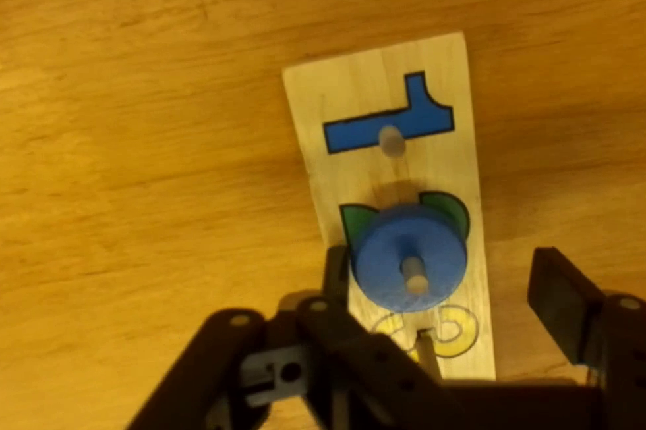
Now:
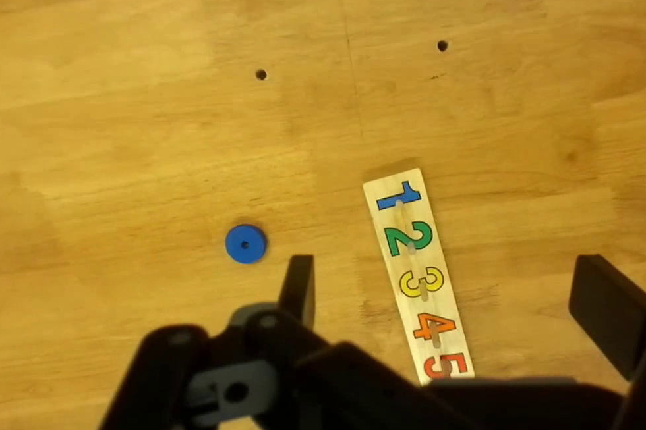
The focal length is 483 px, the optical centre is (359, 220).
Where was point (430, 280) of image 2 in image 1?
hidden
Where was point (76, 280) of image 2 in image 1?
out of view
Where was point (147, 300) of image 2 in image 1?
out of view
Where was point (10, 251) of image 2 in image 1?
out of view
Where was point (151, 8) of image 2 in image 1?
out of view
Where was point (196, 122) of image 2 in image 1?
out of view
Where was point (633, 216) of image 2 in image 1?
out of view
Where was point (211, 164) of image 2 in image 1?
out of view
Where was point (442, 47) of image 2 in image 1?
out of view
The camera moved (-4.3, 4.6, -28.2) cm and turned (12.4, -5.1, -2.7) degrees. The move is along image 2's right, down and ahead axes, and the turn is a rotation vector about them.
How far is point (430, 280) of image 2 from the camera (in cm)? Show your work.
Match in image 1: hidden, so can't triangulate
Estimated depth: about 44.9 cm
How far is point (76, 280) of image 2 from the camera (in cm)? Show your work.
Match in image 1: out of view, so can't triangulate
Estimated depth: about 47.3 cm
